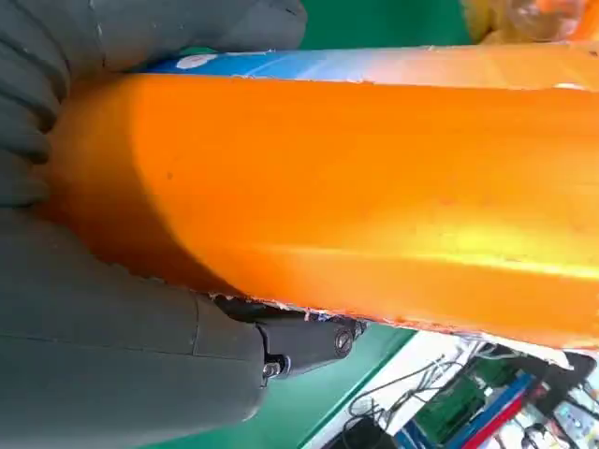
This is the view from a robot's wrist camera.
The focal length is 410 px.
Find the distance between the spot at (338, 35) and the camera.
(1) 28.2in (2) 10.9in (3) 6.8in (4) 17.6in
(2)
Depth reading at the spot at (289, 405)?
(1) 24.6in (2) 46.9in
(1)
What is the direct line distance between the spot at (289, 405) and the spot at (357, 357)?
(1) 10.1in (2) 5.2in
(2)
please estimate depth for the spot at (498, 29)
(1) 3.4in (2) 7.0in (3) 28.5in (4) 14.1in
(4)
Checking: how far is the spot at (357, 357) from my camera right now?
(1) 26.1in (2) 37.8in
(1)
